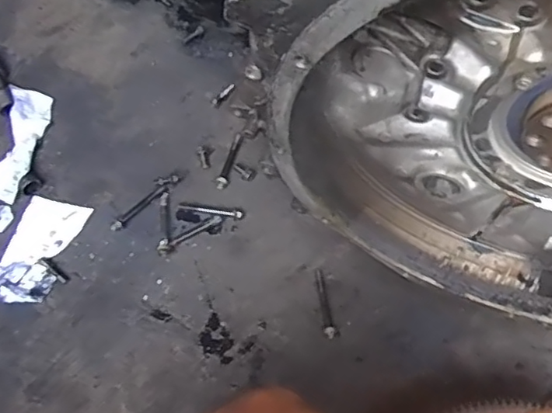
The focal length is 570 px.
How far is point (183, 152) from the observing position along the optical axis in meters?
0.91

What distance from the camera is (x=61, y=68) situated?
976 millimetres

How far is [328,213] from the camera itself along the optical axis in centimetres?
63.1

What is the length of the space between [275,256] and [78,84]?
449 millimetres

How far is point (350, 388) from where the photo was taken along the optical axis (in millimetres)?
789

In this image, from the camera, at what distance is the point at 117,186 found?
896 millimetres

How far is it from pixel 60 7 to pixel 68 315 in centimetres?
57.5

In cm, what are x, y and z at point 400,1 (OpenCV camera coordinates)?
(7.2, -11.8, 32.8)

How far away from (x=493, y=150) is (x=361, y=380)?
0.40 metres

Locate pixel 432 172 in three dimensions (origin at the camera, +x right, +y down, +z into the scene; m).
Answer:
(0.165, -0.036, 0.597)

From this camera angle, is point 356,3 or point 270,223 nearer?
point 356,3

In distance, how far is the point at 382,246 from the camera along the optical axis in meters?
0.68

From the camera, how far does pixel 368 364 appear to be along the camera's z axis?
80.0 centimetres

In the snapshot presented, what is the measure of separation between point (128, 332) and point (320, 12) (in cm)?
58.6

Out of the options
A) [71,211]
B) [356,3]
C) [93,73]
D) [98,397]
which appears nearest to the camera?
[356,3]

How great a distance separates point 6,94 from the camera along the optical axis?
0.93 meters

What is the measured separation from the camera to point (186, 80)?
3.190 feet

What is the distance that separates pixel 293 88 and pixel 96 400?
21.55 inches

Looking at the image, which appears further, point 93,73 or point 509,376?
point 93,73

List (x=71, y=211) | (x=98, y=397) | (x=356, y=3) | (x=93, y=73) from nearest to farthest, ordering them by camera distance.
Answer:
(x=356, y=3)
(x=98, y=397)
(x=71, y=211)
(x=93, y=73)

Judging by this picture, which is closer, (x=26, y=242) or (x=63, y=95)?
(x=26, y=242)

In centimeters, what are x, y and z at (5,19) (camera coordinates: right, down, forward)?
(-50.6, -35.0, 106.3)

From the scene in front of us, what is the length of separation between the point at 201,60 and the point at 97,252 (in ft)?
1.24
